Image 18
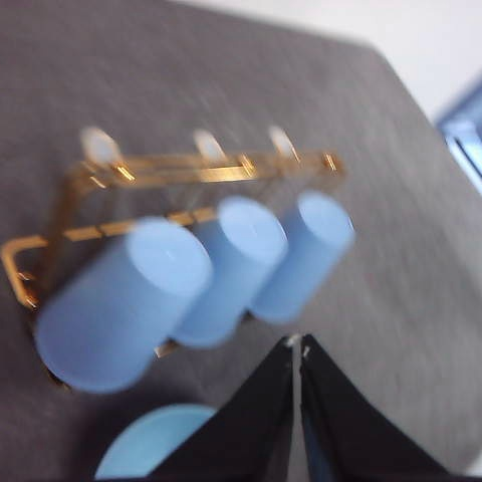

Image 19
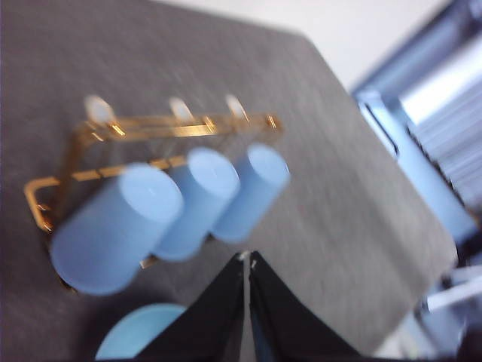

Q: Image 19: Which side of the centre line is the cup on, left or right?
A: Left
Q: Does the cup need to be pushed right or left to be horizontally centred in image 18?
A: Right
